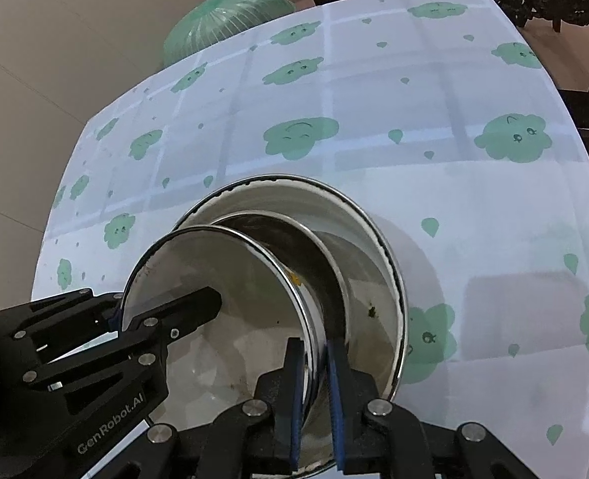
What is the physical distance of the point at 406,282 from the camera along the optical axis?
0.177 meters

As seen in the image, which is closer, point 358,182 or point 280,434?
point 280,434

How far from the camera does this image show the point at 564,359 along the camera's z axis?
0.382 feet

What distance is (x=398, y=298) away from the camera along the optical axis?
0.118 meters

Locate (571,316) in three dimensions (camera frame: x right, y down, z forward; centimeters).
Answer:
(16.3, 4.2, 12.3)

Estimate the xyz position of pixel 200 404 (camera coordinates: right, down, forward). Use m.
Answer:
(-0.053, 0.088, 0.145)

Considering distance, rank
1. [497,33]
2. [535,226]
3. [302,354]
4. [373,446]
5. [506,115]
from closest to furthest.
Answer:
[373,446] → [302,354] → [535,226] → [506,115] → [497,33]

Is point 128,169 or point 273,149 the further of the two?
point 128,169

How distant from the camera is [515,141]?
17.3 cm

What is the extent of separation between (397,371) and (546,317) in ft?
0.361

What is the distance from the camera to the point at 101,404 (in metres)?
0.074

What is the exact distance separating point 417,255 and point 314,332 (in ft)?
0.319

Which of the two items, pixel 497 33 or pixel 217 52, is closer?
pixel 497 33

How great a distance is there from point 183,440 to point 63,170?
0.987 meters

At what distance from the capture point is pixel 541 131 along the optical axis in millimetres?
165

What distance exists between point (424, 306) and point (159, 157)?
12.71 inches

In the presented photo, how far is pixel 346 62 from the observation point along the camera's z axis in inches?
10.49

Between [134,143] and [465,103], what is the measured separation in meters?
0.404

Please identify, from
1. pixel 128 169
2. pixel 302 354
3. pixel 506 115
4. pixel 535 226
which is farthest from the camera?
pixel 128 169

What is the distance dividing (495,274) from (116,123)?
1.861ft

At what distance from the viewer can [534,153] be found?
16.4 cm

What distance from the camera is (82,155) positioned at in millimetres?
478

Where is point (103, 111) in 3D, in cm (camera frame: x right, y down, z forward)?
(-40.4, -27.7, 51.8)
